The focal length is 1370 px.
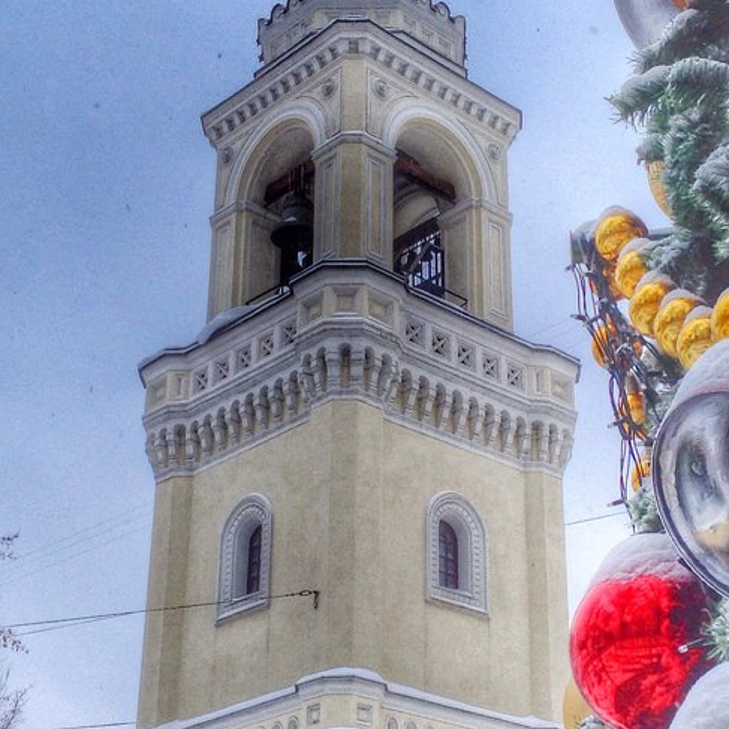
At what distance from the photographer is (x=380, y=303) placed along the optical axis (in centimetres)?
2293

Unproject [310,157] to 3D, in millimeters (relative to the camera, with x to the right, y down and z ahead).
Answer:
(-1055, -4049, 26786)

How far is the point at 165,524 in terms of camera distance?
940 inches

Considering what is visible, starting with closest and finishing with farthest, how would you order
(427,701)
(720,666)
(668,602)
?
(720,666), (668,602), (427,701)

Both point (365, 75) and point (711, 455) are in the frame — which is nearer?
point (711, 455)

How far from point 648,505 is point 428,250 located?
23.6m

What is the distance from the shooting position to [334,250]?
23.9 meters

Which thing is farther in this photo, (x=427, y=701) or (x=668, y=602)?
(x=427, y=701)

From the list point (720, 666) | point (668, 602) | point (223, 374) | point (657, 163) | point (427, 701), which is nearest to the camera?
point (720, 666)

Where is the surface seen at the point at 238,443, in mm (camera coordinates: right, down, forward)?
(-2146, 1354, 23670)

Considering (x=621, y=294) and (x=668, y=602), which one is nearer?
(x=668, y=602)

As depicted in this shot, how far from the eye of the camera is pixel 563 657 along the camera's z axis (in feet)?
75.4

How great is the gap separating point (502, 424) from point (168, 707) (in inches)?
289

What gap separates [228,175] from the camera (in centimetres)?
2764

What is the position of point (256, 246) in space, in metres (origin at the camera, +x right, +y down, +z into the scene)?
(-2.09, -2.30, 26.71)

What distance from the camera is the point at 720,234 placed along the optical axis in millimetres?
3953

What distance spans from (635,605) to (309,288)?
1954cm

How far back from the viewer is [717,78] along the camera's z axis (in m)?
3.97

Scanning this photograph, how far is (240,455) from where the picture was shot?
23.5 m

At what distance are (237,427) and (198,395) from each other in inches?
53.7

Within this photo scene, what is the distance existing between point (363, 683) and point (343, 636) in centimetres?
75

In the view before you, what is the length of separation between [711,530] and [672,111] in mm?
1456

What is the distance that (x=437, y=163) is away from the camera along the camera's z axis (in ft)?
88.9
